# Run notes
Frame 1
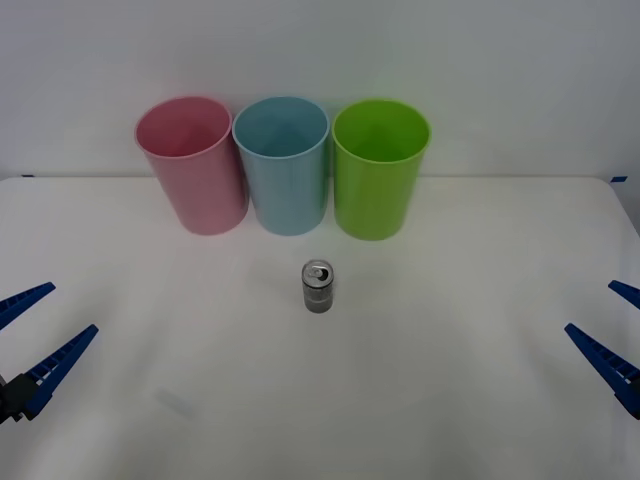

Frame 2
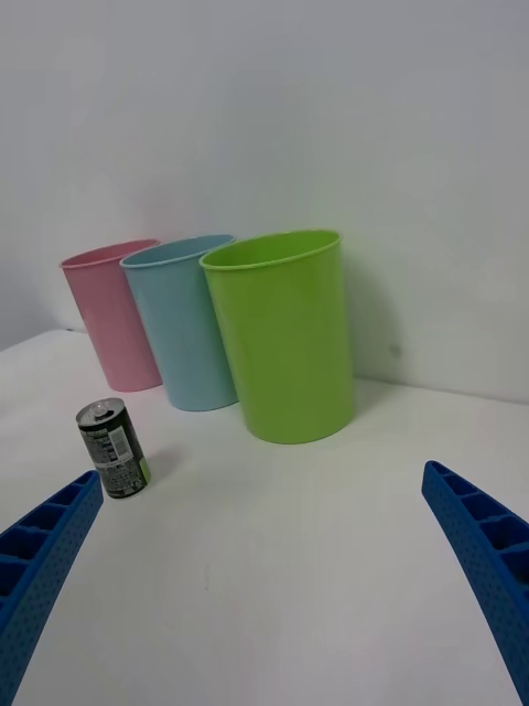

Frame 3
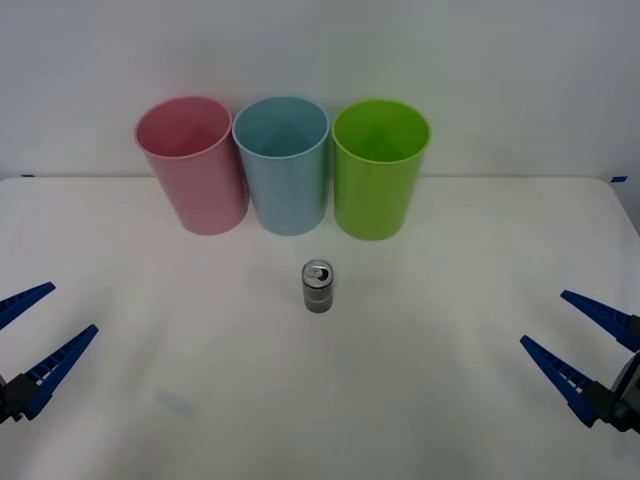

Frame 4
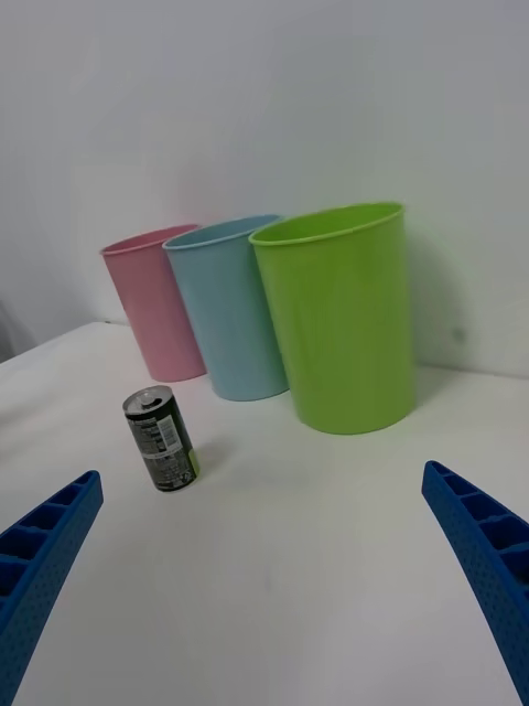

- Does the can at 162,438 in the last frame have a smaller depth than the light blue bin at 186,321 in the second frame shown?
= yes
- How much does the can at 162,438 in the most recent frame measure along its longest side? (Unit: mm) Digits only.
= 112
